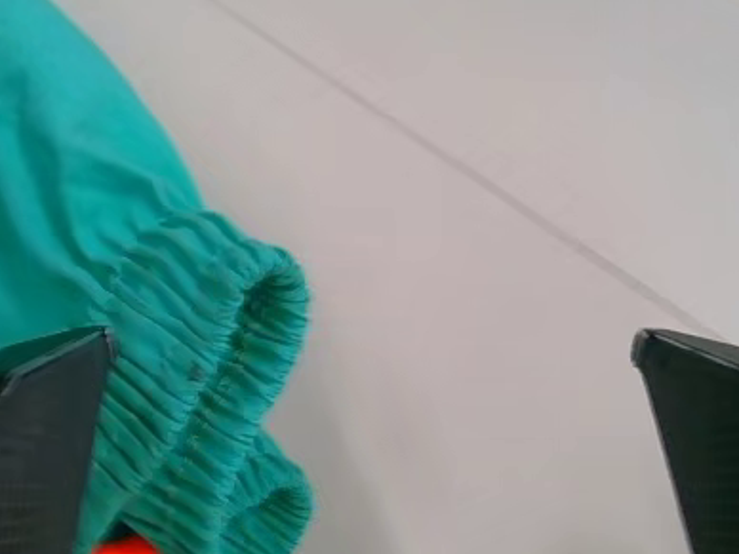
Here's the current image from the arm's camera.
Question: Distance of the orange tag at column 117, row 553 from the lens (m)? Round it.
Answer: Its depth is about 0.11 metres.

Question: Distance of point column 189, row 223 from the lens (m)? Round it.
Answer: Its depth is about 0.12 metres.

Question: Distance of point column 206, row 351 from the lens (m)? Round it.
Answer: Its depth is about 0.11 metres.

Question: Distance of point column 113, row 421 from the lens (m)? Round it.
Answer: Its depth is about 0.11 metres.

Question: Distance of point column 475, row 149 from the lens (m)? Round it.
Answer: Its depth is about 0.26 metres.

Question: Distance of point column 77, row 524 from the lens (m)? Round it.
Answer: Its depth is about 0.09 metres.

